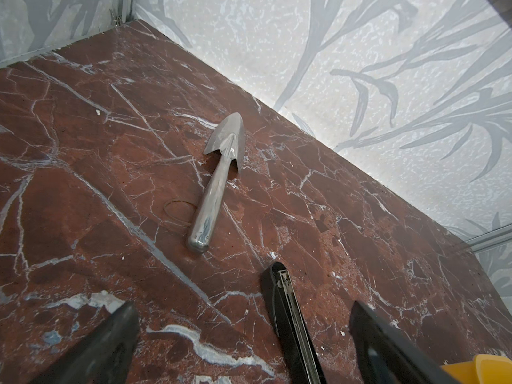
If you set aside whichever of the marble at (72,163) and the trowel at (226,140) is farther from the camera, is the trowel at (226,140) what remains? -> no
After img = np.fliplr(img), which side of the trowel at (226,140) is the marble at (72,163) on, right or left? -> right
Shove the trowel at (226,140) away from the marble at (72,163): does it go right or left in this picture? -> right
